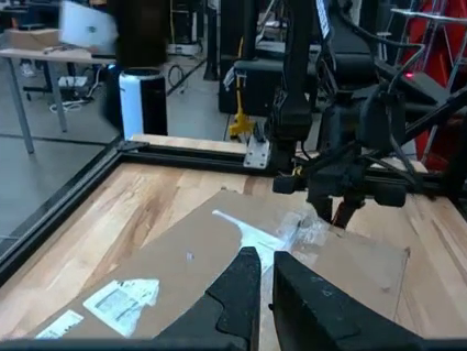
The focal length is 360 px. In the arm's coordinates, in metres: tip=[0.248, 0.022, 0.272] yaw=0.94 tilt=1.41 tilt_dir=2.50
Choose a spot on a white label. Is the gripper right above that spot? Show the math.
White label: pixel (118, 302)
Where the gripper would land: below the picture
Error right in the picture ≈ -0.100 m
Error up in the picture ≈ 0.136 m
Picture right, in the arm's axes = (cos(yaw), sin(yaw)) = (cos(0.94), sin(0.94)) = (0.590, 0.808)
Picture up, in the arm's axes = (-sin(yaw), cos(yaw)) = (-0.808, 0.590)
Move = error right × picture right + error up × picture up = -0.100 × (0.590, 0.808) + 0.136 × (-0.808, 0.590) = (-0.169, -0.001) m
Target = tip + move = (0.248, 0.022) + (-0.169, -0.001) = (0.079, 0.021) m
Distance to move = √((-0.169)² + (-0.001)²) = 0.169 m
Lined up (within 0.02 m)? 0.169 ≥ 0.02, so no
